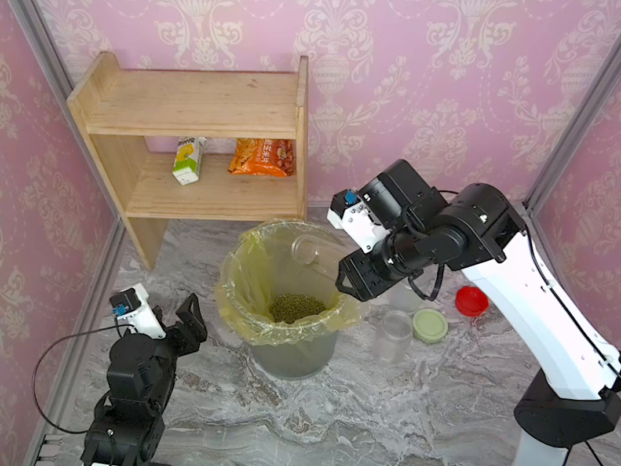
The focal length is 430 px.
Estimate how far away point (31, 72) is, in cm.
89.2
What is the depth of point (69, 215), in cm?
102.7
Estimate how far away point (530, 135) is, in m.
1.090
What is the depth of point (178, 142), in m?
1.005
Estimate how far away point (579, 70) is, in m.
0.946
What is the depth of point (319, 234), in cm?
81.6
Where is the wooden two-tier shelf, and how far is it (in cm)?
(113, 105), 80.3 cm
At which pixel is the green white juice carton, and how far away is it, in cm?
(187, 167), 94.3 cm
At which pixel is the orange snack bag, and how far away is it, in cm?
(252, 156), 97.0 cm
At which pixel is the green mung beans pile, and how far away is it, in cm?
(288, 308), 97.5 cm
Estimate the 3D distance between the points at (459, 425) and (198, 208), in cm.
69.4
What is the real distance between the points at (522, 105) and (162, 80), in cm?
81.7
